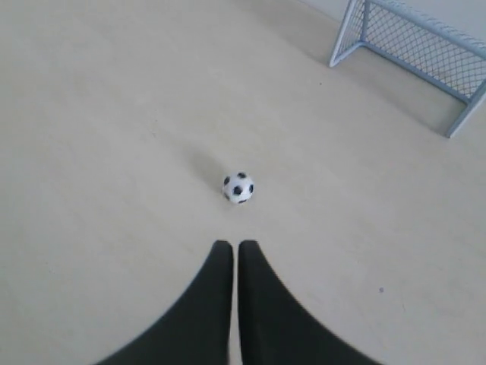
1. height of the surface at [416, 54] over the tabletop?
3.4 centimeters
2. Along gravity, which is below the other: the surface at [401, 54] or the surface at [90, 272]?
the surface at [90, 272]
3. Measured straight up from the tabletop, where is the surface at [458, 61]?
5.9 centimeters
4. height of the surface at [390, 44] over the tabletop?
2.7 centimeters
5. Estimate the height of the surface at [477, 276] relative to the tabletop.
0.0 centimeters
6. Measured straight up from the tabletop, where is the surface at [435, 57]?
4.3 centimeters
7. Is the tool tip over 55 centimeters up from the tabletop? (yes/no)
no
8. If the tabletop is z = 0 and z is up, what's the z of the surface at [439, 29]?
13.0 centimeters
